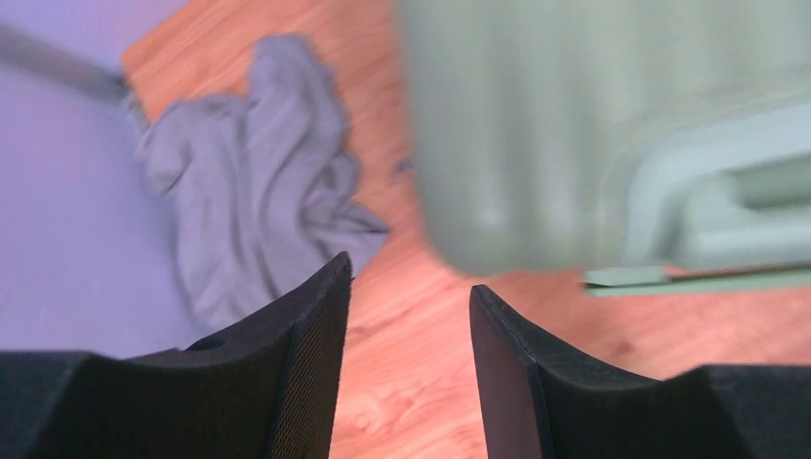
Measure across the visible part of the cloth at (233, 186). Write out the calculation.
Physical size: about 21.4 cm
Edge pixels: (171, 210), (345, 145)
Apparent size = sqrt((345 - 171)^2 + (210 - 145)^2) = 186 px
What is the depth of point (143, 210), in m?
0.505
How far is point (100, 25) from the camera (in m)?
0.464
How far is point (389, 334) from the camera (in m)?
0.448
